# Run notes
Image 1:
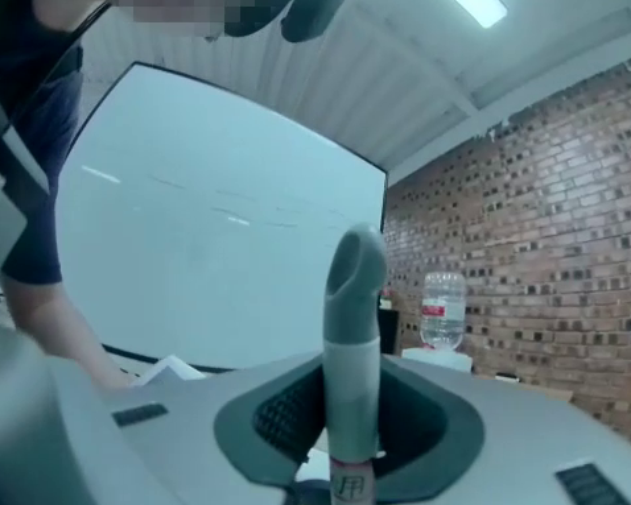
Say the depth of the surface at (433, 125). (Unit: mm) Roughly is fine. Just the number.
1664
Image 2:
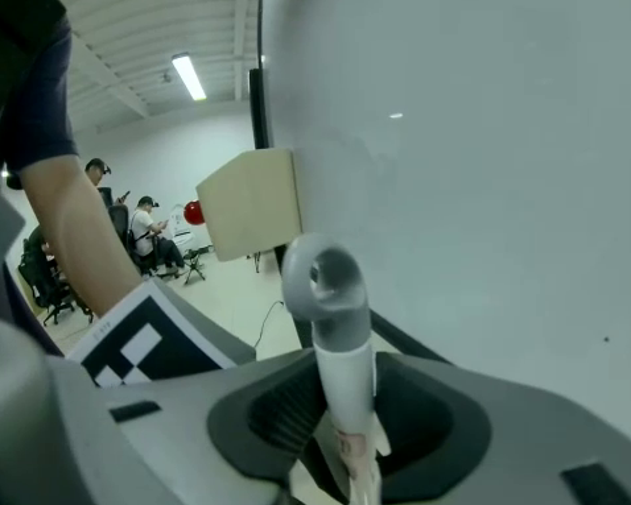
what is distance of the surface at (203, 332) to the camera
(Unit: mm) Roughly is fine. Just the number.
92
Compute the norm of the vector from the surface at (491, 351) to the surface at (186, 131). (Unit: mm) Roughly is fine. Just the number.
4659
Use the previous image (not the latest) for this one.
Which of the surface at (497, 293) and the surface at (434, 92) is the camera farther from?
surface at (434, 92)
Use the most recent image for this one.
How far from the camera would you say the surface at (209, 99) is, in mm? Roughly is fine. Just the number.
3133
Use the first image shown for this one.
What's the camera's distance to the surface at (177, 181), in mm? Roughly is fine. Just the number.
541
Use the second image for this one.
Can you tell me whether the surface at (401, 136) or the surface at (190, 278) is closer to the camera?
surface at (401, 136)
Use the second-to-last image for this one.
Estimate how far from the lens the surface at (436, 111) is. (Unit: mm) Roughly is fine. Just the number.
1480
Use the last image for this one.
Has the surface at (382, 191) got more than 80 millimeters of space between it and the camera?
Yes
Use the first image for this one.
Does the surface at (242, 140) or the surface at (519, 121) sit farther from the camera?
surface at (519, 121)
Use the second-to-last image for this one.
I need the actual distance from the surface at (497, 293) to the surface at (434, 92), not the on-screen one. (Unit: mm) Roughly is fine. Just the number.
1799
